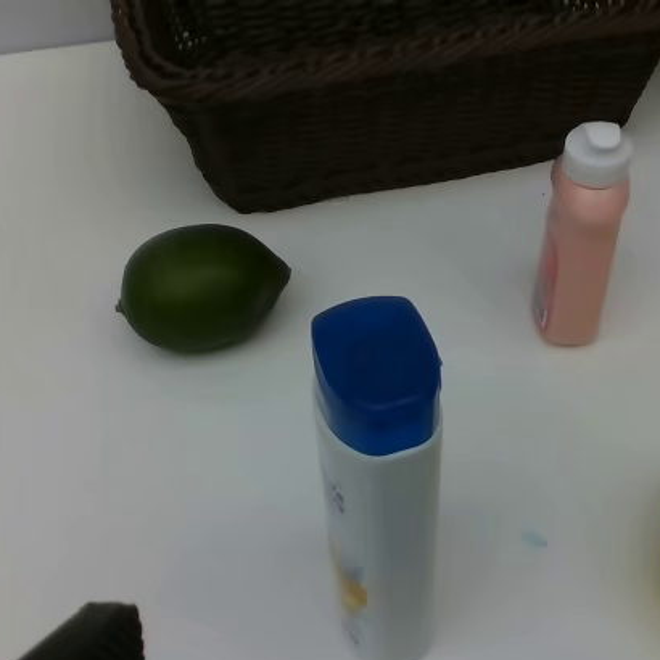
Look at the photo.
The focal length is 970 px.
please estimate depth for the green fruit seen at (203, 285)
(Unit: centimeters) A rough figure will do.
Somewhere near 45 cm.
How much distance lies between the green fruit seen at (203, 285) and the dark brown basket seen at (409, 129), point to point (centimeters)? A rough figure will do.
It comes to 14 cm.
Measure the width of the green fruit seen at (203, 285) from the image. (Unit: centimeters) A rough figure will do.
7 cm wide.
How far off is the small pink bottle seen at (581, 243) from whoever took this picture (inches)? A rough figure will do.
17 in.
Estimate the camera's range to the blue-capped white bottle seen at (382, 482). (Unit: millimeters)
Its depth is about 269 mm.
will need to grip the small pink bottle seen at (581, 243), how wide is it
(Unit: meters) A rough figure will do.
It's about 0.03 m across.
